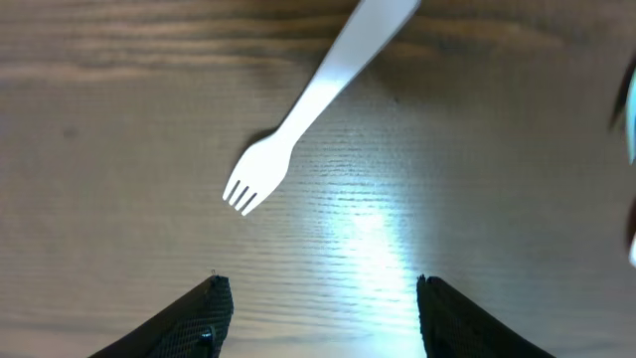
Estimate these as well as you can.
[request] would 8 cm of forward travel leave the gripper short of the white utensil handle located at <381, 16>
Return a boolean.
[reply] True
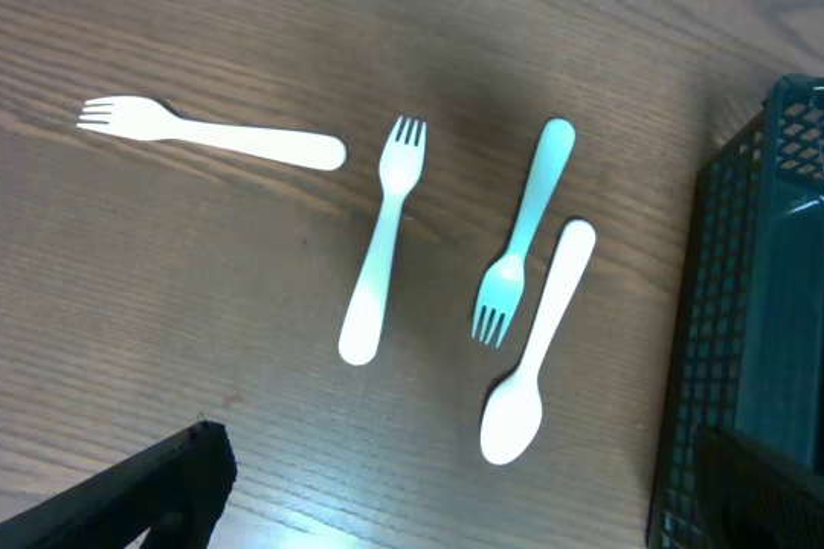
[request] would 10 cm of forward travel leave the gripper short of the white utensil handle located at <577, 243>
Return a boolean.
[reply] True
